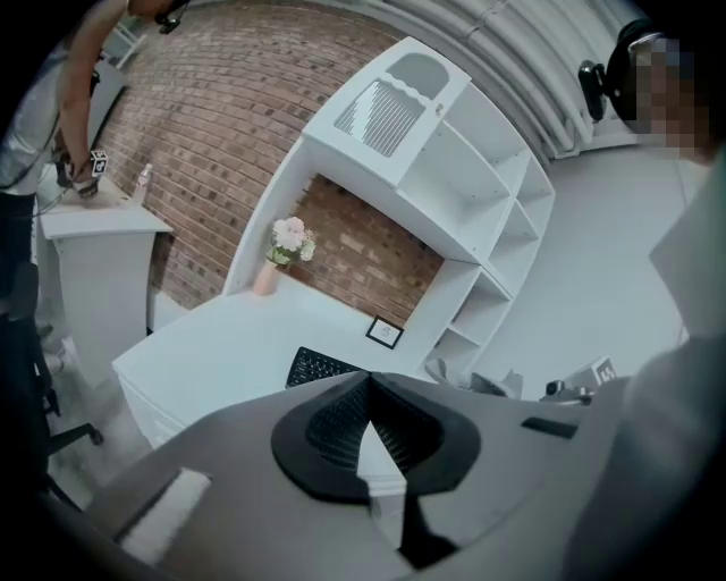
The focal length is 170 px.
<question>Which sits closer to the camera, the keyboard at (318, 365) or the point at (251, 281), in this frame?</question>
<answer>The keyboard at (318, 365), I think.</answer>
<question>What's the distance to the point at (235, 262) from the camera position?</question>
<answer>That's 41 cm.</answer>
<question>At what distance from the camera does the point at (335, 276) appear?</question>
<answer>Its depth is about 79 cm.</answer>
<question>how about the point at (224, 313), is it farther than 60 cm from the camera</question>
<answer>no</answer>
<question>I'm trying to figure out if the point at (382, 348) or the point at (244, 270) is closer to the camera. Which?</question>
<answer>The point at (244, 270) is in front.</answer>
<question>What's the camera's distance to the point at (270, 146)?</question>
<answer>The point at (270, 146) sits about 58 cm away.</answer>
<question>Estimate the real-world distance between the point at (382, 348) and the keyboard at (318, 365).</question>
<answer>Best guess: 41 cm.</answer>
